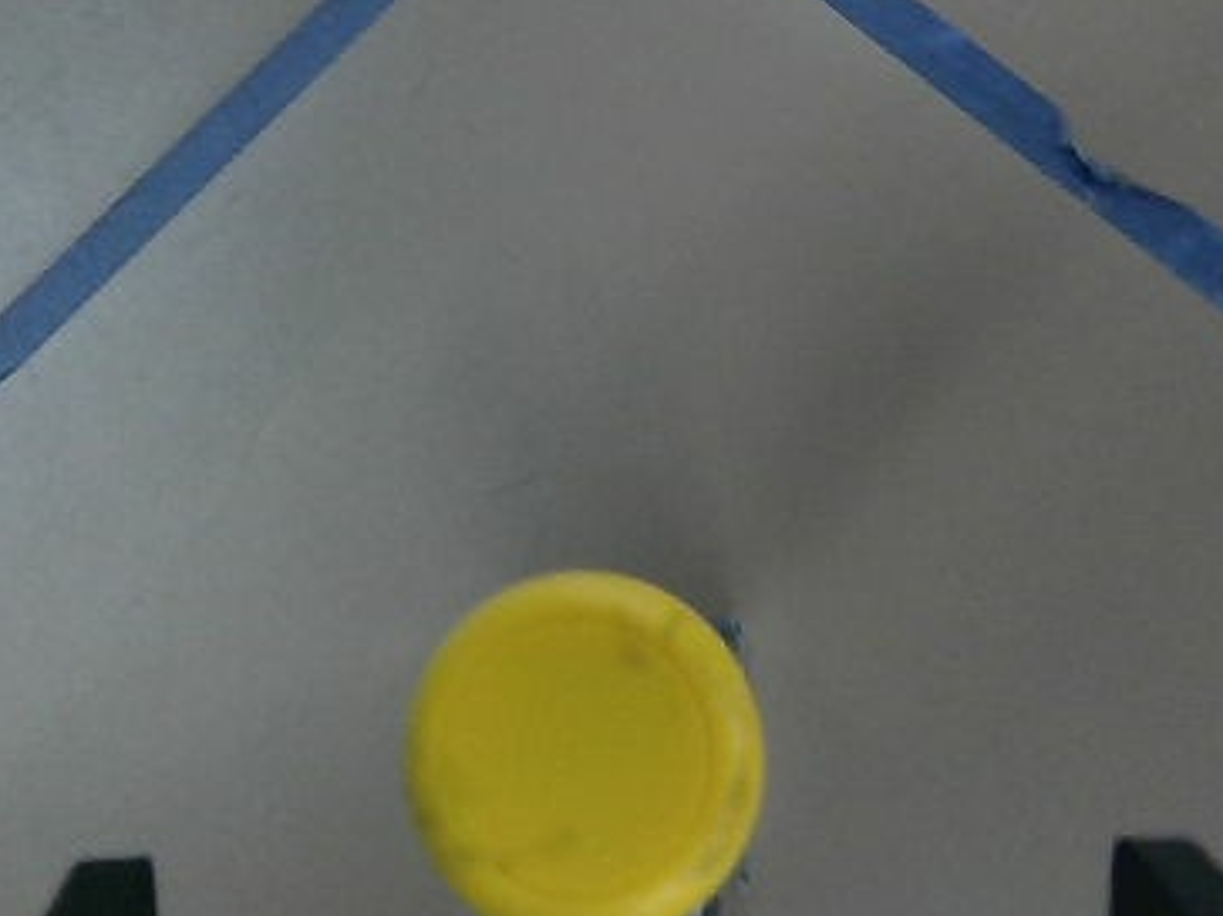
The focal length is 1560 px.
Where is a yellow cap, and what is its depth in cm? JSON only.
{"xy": [587, 735], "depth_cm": 16.3}
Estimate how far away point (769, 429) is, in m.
0.24
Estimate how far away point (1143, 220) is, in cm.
24.2
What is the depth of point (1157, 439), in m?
0.23
